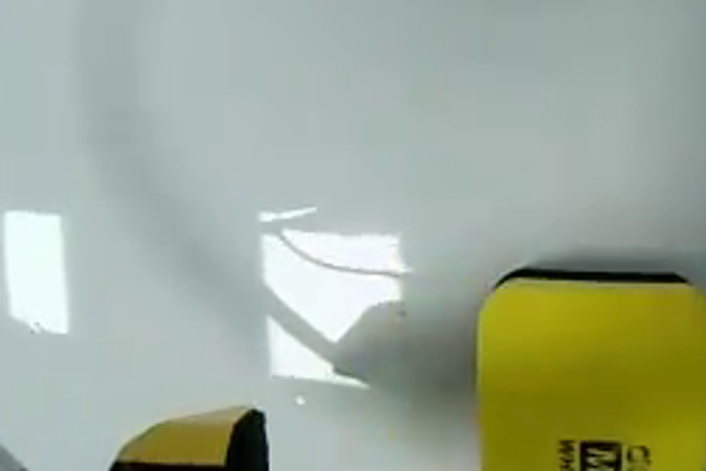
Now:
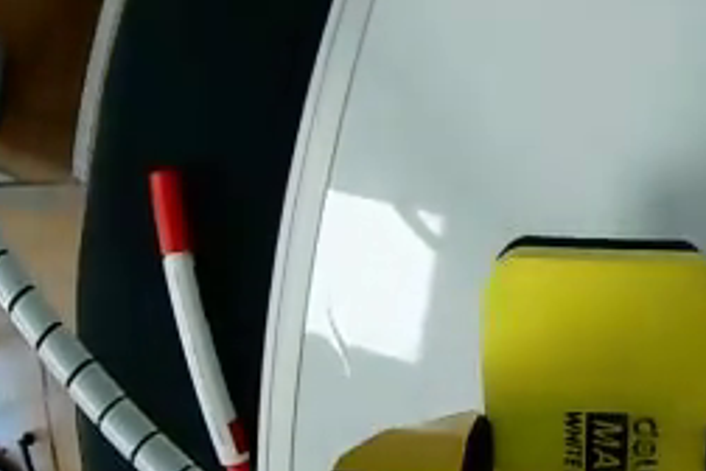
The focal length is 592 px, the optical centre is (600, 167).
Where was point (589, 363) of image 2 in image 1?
moved
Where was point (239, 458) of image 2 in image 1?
out of view
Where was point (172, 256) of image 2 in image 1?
out of view
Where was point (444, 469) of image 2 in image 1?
on the gripper
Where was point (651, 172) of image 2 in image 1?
out of view
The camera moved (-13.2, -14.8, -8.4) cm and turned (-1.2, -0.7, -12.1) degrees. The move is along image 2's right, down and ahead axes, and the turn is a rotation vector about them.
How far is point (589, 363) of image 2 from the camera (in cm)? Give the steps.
In image 1: it moved, so can't triangulate
Estimated depth ≈ 10.0 cm
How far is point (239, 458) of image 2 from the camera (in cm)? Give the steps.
In image 1: out of view, so can't triangulate
Estimated depth ≈ 20.9 cm
